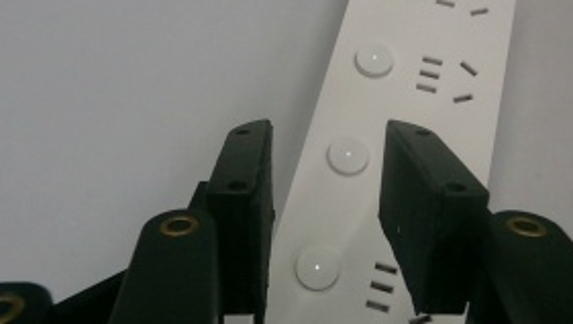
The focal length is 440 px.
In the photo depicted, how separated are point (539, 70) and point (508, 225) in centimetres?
16.4

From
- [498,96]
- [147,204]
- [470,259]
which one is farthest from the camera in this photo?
[147,204]

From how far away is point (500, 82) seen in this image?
0.17m

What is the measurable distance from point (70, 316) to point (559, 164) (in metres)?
0.20

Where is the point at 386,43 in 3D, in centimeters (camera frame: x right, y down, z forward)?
(4.1, -4.8, 18.0)

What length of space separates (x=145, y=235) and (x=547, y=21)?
0.23m

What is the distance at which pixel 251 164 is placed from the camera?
0.299 feet

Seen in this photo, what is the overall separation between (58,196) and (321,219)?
4.67 inches

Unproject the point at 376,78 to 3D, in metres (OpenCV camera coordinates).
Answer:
(0.035, -0.033, 0.174)

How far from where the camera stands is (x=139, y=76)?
21.6cm

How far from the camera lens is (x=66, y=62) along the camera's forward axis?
22.1 centimetres

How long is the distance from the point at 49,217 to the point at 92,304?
13.9cm

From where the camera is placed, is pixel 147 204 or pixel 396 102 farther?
pixel 147 204

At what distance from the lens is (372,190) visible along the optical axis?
157 mm

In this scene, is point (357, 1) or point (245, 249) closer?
point (245, 249)

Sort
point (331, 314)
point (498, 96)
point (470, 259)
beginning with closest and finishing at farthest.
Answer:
point (470, 259) → point (331, 314) → point (498, 96)

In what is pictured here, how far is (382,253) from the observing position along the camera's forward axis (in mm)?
149

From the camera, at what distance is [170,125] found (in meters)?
0.20

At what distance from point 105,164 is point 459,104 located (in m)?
0.15

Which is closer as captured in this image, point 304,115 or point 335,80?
point 335,80

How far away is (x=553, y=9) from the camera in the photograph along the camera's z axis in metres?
0.22

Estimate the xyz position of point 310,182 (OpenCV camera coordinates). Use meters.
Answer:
(0.009, 0.007, 0.160)

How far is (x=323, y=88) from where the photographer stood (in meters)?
0.17
